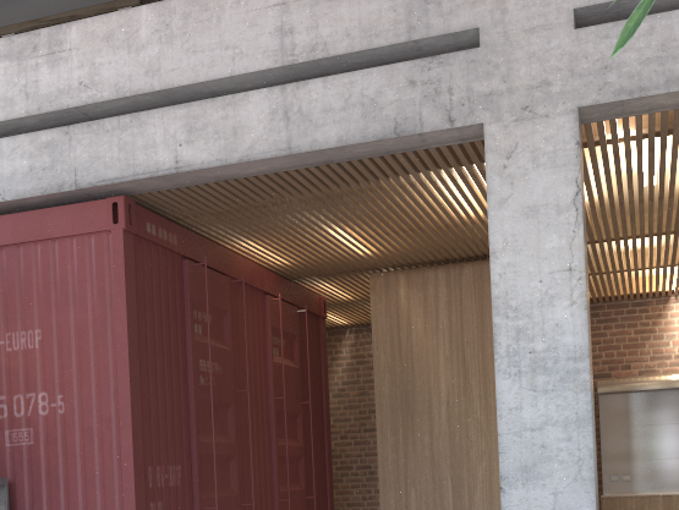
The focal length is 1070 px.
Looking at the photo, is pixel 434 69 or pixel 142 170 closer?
pixel 434 69

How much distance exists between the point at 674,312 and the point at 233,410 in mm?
7008

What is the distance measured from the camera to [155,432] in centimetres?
748

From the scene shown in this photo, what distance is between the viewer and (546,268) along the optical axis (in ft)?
21.1

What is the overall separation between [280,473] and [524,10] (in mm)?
4945

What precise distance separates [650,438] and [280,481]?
211 inches

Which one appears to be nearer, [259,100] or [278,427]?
[259,100]

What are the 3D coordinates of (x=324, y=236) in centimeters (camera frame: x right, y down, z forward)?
(-13, -15, 933)

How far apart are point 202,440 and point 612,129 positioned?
363 cm

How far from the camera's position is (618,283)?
41.5 feet

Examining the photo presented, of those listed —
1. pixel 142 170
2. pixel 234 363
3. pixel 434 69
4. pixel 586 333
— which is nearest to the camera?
pixel 586 333

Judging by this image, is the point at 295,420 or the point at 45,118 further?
the point at 295,420

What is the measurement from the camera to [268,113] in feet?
23.2

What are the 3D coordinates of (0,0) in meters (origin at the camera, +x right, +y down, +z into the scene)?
(-2.41, -1.78, 7.92)

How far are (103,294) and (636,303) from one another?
848 cm

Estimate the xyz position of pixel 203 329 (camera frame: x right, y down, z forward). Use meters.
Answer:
(-1.07, 0.58, 8.55)

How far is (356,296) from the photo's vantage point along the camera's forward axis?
12.5m

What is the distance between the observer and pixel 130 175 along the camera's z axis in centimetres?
728

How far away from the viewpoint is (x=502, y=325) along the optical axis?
643 cm

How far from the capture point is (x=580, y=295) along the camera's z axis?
6.35 meters

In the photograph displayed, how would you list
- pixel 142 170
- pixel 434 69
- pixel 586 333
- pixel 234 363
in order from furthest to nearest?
pixel 234 363
pixel 142 170
pixel 434 69
pixel 586 333

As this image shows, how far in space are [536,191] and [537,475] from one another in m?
1.63

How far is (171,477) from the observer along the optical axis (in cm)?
764
